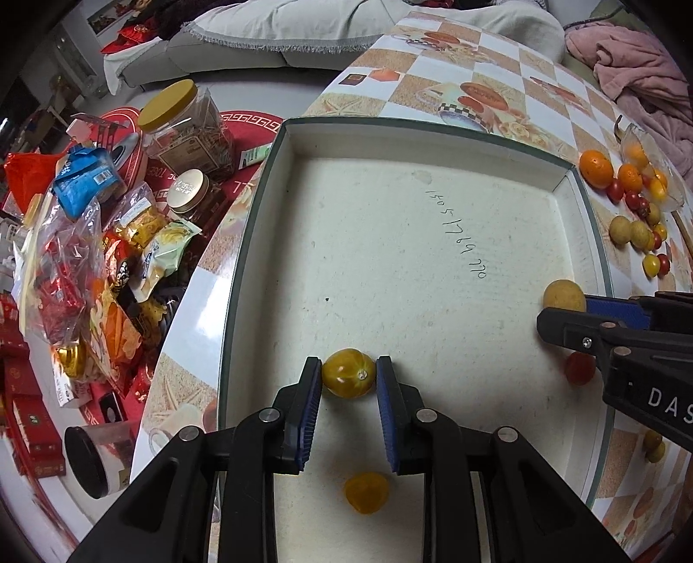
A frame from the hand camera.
**Question:** Give the pixel coordinates of a yellow tomato.
**Answer:** 349,378

**Question:** Along the viewing direction, how far away is the shallow white tray at 260,216? [mm] Roughly is fine.
**Answer:** 126 millimetres

**Question:** Depth estimate for the orange-yellow tomato at 366,493, please. [mm] Roughly is fine.
**Answer:** 99 millimetres

